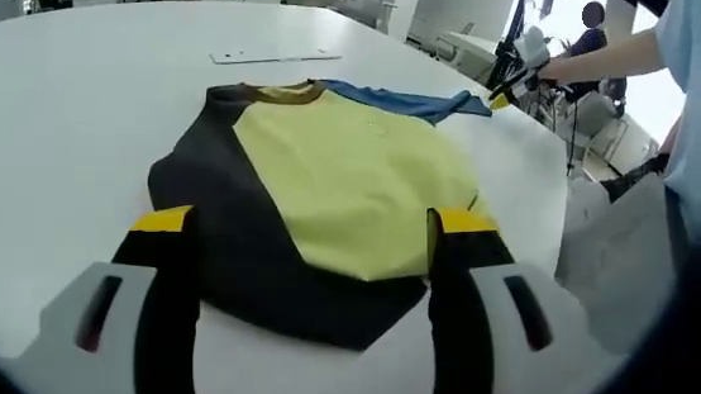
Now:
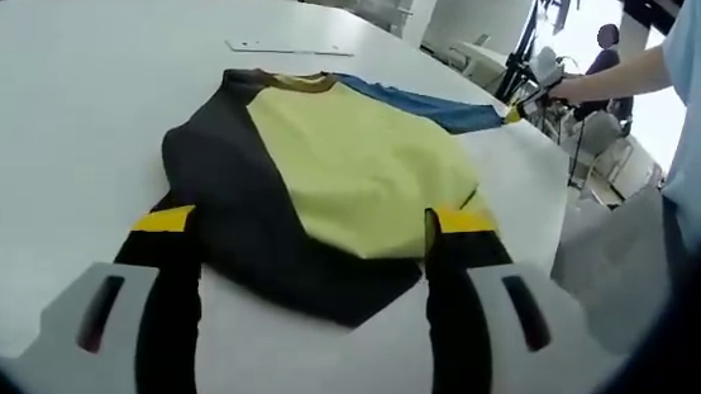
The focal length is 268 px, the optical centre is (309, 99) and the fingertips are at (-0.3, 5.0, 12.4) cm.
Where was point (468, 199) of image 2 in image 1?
[470, 206]
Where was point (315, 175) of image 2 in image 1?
[308, 197]
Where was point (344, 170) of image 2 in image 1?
[339, 187]
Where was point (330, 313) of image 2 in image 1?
[331, 339]
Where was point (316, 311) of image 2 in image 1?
[316, 338]
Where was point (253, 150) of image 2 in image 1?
[242, 174]
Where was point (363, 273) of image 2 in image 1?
[366, 294]
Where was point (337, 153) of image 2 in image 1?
[330, 170]
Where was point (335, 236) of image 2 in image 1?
[335, 260]
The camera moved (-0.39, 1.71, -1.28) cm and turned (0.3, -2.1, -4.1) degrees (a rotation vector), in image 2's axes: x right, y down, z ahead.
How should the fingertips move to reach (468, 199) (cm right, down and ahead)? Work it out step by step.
In image 1: (470, 206)
Lens distortion: too large to triangulate
Estimated depth ≈ 20.3 cm
Right of the camera ≈ 14.8 cm
Down from the camera ≈ 9.3 cm
From the fingertips = (right, down, depth) − fingertips = (14.8, 9.3, 20.3) − (-0.3, 5.0, 12.4) = (15.1, 4.3, 7.9) cm
Between the fingers? no
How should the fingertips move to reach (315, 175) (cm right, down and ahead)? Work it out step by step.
In image 1: (308, 197)
Lens distortion: small
Corrected for the turn = (308, 197) rotated by (-0.3, 2.1, 4.1) degrees = (311, 199)
Shift in y = 199 − 175 = 24 px
Pixels from centre = 199 − 99 = 100 px
Depth = (focal length × move down − pixels from centre × move ahead) ÷ shift = (268 × 1.71 − 100 × (-1.28)) ÷ 24 = (458.28 − (-128)) ÷ 24 = 586.28 ÷ 24 = 24.4 cm
Right of the camera ≈ 0.6 cm
Down from the camera ≈ 7.1 cm
From the fingertips = (right, down, depth) − fingertips = (0.6, 7.1, 24.4) − (-0.3, 5.0, 12.4) = (0.9, 2.1, 12.0) cm
Between the fingers? no
